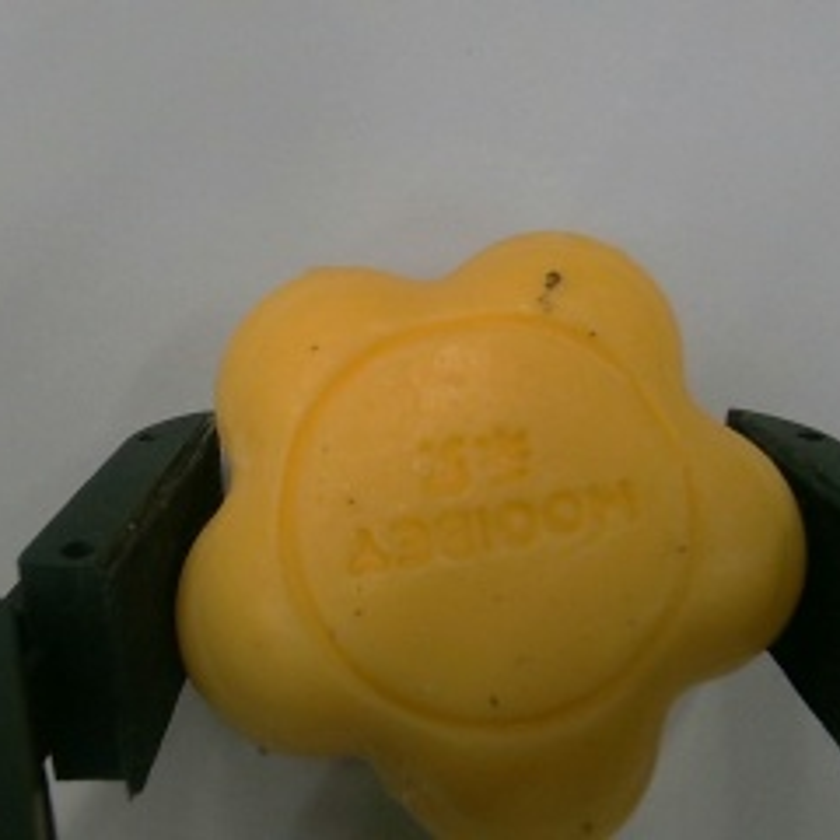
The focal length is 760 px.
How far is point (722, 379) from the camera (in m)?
0.11
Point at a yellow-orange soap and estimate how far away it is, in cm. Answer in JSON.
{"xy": [498, 551], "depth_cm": 6.2}
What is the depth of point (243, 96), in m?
0.12
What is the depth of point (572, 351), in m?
0.06
